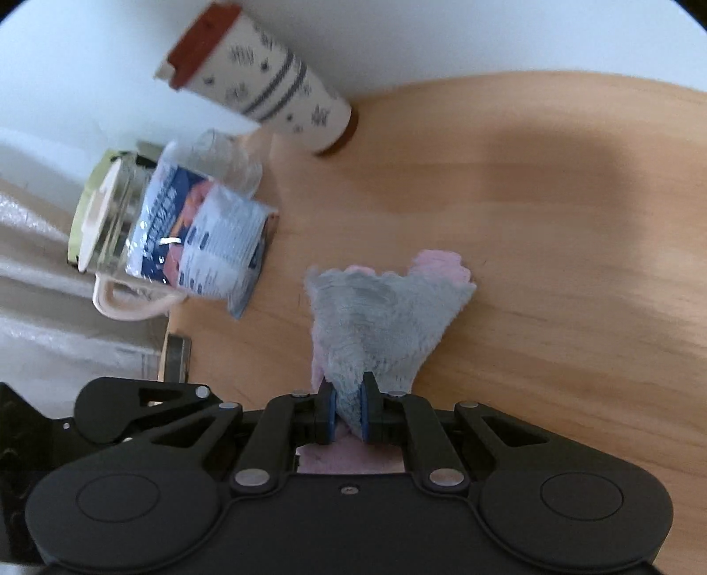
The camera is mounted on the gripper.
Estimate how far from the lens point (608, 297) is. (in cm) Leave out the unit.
13.9
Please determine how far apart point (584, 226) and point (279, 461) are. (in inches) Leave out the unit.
7.6
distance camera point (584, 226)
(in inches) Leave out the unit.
6.0
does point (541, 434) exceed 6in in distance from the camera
No
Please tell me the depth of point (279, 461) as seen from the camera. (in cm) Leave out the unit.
6.2
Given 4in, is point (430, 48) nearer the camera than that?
No
